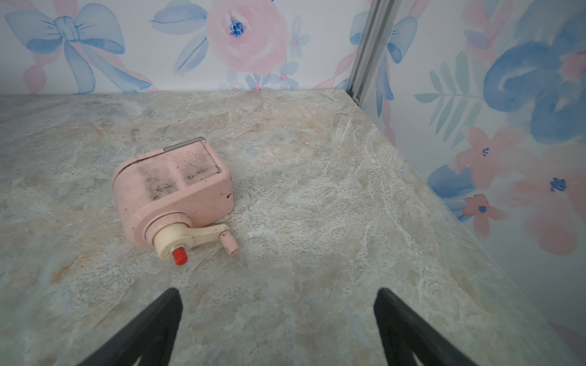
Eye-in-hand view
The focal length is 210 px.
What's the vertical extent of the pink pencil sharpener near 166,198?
approximately 59 millimeters
